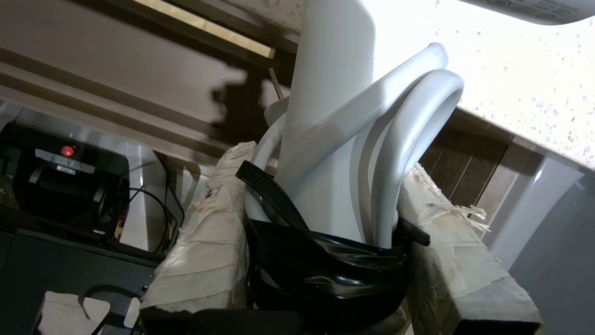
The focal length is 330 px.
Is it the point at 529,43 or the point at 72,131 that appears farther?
the point at 72,131

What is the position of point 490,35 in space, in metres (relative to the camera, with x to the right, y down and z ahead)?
(0.124, -0.084, 0.211)

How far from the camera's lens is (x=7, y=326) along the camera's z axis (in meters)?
0.27

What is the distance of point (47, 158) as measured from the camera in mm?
722

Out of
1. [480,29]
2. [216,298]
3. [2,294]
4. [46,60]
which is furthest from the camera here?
[46,60]

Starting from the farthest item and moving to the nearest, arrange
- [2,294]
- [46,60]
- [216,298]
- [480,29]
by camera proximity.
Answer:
[46,60], [2,294], [480,29], [216,298]

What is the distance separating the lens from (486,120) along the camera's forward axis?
0.23 metres

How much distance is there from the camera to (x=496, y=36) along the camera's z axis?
21.2cm

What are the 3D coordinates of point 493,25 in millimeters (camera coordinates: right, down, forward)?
(125, -91, 210)

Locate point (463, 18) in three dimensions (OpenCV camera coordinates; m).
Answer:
(0.104, -0.093, 0.205)

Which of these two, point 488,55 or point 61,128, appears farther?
point 61,128

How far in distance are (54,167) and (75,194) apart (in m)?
0.08

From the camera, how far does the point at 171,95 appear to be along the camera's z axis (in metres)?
0.72

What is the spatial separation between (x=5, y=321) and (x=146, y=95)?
0.53 metres

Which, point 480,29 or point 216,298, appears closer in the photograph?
point 216,298

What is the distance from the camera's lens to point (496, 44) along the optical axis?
0.699 feet

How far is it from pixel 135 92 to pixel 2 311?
0.53 meters

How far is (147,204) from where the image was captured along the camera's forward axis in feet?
2.72

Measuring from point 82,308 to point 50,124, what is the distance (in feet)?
2.02

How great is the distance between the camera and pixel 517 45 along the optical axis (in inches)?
8.50

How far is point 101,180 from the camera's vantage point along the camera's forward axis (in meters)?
0.78

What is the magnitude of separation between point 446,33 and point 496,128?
0.08 m

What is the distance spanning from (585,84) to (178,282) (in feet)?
0.96
